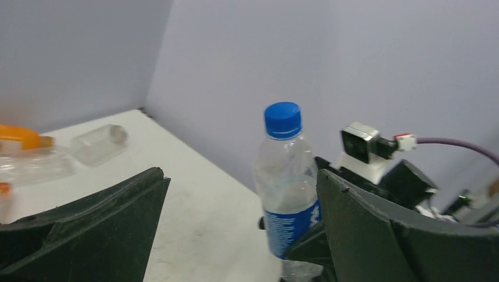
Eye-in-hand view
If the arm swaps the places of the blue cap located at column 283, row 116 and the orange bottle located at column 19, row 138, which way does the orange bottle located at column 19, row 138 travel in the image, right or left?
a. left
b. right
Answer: b. right
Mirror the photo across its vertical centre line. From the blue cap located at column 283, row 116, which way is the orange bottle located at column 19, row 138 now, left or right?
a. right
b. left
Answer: a. right
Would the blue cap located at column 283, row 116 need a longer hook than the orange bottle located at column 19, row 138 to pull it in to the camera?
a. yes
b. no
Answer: b. no
